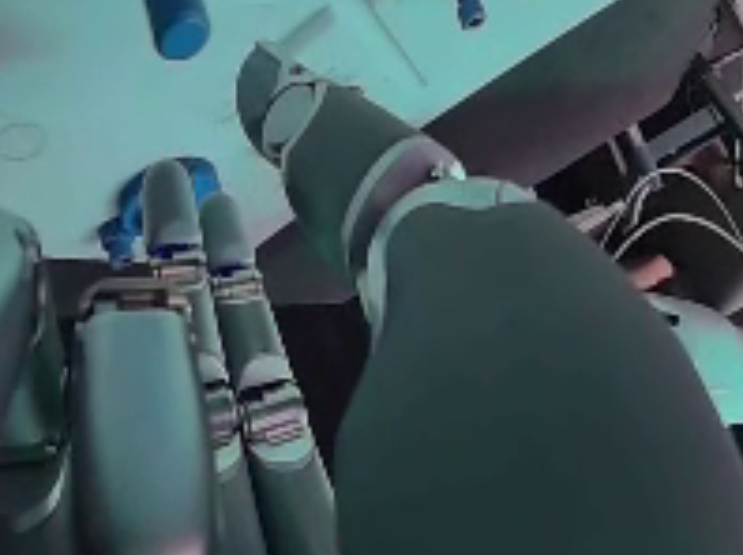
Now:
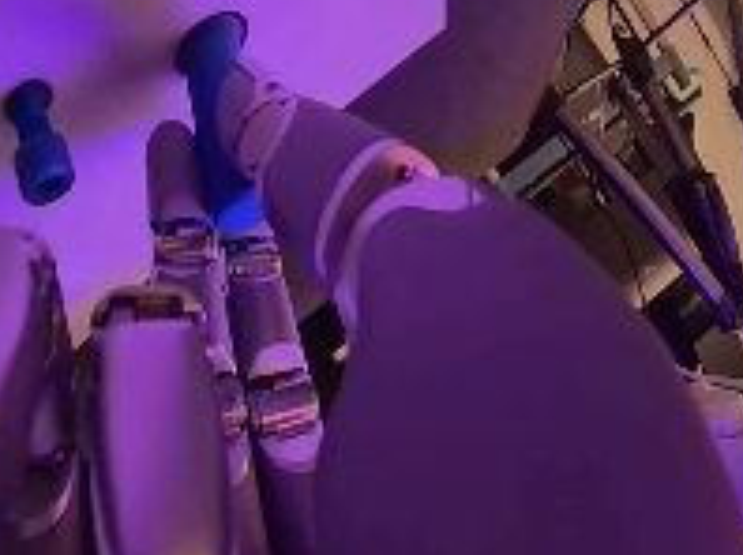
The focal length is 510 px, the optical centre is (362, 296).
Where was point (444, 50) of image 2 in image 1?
[626, 3]
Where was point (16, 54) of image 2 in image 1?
out of view
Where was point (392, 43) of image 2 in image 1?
out of view
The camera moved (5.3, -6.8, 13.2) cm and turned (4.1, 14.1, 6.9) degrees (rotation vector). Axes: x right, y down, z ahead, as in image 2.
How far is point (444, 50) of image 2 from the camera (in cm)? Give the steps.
Same point in image 1: (626, 3)
Lens distortion: too large to triangulate
Depth: about 25.1 cm
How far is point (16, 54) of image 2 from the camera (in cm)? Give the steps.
Same point in image 1: out of view, so can't triangulate
Depth: about 9.0 cm
